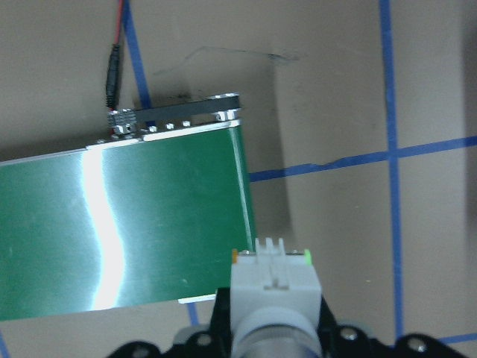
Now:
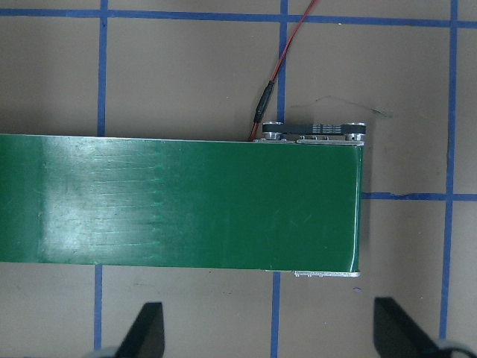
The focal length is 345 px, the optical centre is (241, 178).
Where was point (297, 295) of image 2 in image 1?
hidden
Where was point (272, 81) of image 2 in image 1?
[116, 45]
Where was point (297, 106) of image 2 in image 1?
[162, 71]
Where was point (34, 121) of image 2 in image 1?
out of view
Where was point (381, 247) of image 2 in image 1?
[310, 232]
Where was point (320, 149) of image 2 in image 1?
[179, 142]
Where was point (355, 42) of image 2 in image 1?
out of view
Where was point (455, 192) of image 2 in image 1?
[400, 146]
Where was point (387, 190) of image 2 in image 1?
[307, 161]
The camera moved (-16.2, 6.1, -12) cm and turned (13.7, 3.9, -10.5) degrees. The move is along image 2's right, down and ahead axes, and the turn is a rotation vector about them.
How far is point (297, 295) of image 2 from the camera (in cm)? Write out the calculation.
Match in image 1: hidden, so can't triangulate
Depth by eye: about 47.4 cm
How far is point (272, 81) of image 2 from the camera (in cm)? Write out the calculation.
Match in image 1: (116, 45)
Lens distortion: small
Corrected for the turn = (116, 45) rotated by (-13.7, -3.9, 10.5) degrees = (116, 110)
Shift in x = 116 - 272 = -156 px
Pixels from centre = 116 - 241 = -125 px
Depth = (focal length * move right - pixels from centre * move ahead) / shift = (345 * (-16.2) - (-125) * (-12)) / (-156) = (-5589 - 1500) / (-156) = -7089 / (-156) = 45.4 cm
